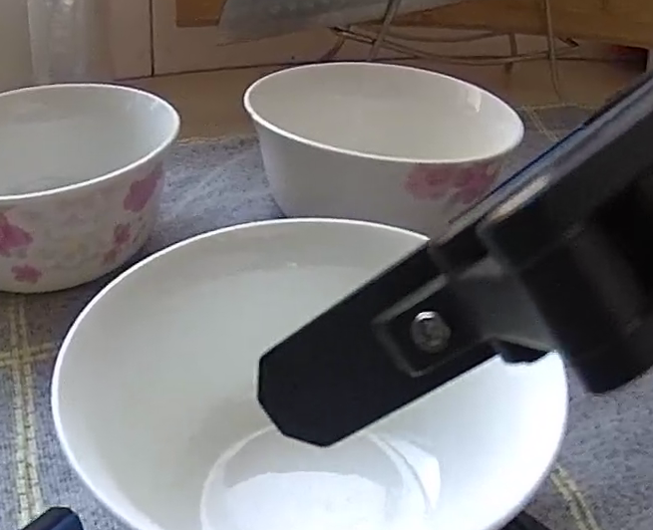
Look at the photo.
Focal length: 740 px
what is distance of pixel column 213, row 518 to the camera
0.160 meters
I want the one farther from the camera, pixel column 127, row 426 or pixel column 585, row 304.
pixel column 127, row 426
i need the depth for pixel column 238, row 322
0.183 meters
